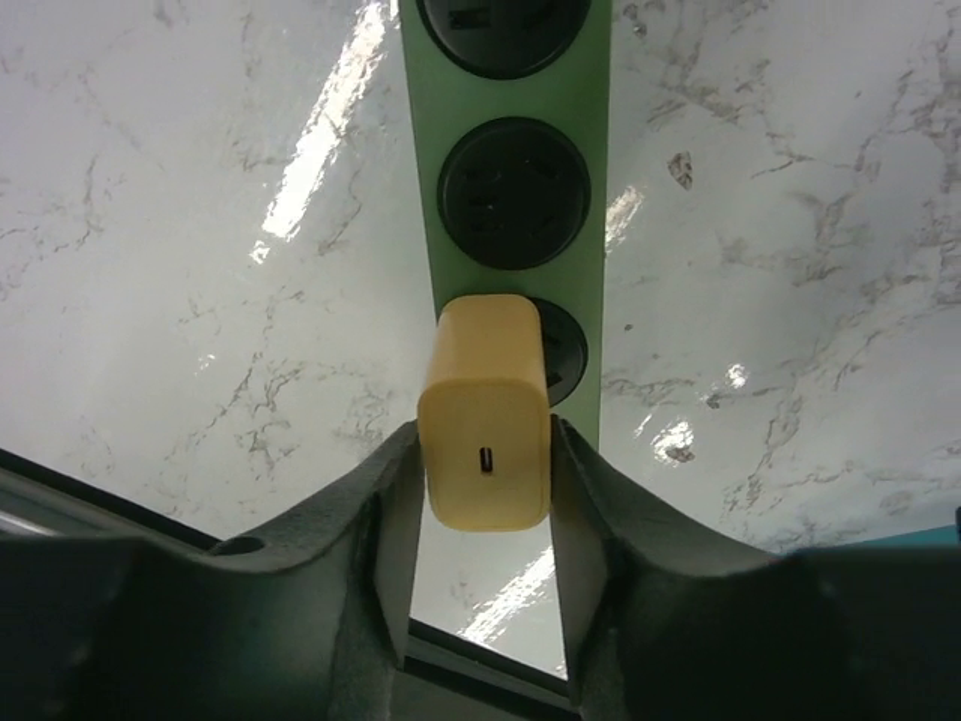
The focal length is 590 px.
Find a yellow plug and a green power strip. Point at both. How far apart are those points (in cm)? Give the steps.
Yellow plug: at (481, 415), depth ≈ 12.4 cm
Green power strip: at (511, 96), depth ≈ 13.0 cm
Difference in the image plane ≈ 7.0 cm
Depth difference = 13.0 - 12.4 = 0.6 cm
Distance = √(difference in the image plane² + depth difference²) = √(7.0² + 0.6²) = 7.0 cm
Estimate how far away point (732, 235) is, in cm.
17.7
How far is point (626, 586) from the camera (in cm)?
6.4
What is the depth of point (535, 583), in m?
0.255
